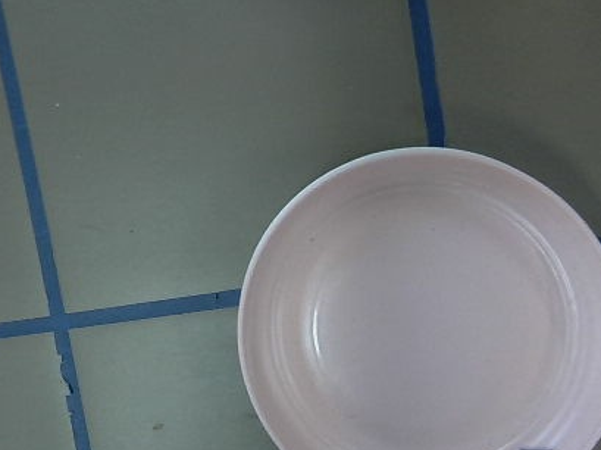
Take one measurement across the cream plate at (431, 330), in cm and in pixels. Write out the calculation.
Actual span ~ 20.2 cm
Opposite edges: (272, 438), (588, 229)
Span in pixels = sqrt((588 - 272)**2 + (438 - 229)**2) = 379 px
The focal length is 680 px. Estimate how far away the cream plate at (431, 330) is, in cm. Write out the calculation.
Depth = focal length * actual span / span in pixels = 680 * 20.2 / 379 = 36.2 cm
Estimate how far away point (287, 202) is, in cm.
40.2
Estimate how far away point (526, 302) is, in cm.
38.1
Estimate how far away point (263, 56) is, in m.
0.394
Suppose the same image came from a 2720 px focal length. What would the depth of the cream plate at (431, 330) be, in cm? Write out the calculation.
Depth = focal length * actual span / span in pixels = 2720 * 20.2 / 379 = 145.0 cm
